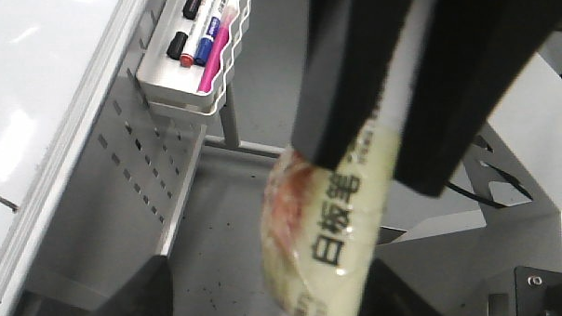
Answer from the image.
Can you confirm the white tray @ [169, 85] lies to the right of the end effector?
no
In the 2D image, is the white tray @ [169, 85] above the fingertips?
yes
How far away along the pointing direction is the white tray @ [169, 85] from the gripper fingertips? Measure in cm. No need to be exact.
41
